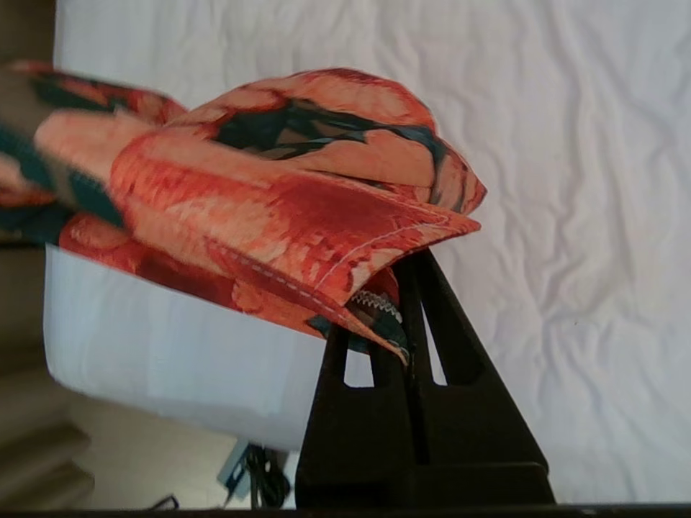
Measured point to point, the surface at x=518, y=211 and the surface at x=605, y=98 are 17.1 cm apart.
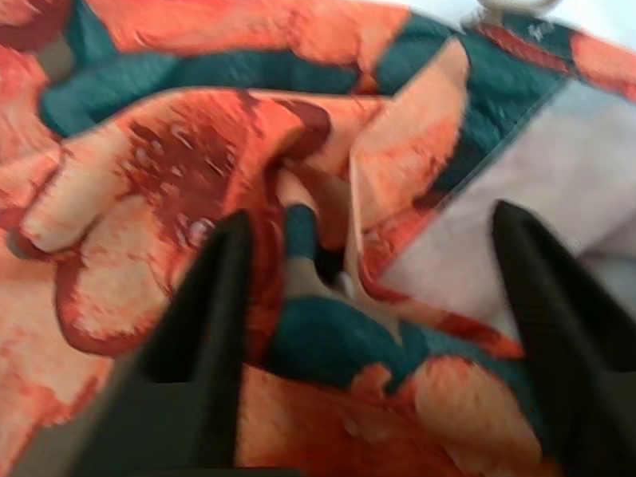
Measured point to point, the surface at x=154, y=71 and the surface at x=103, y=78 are 1.6 cm apart.
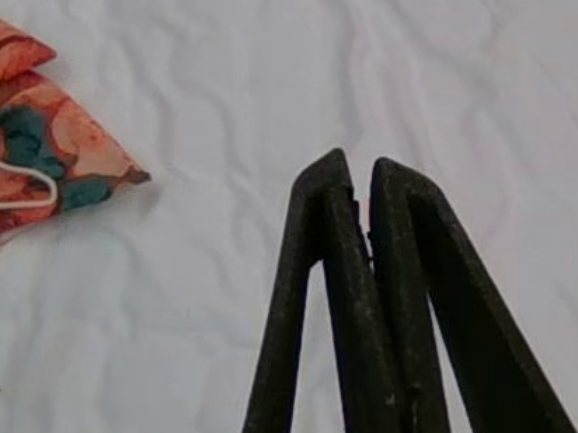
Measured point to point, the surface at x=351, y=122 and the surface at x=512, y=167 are 12.2 cm apart.
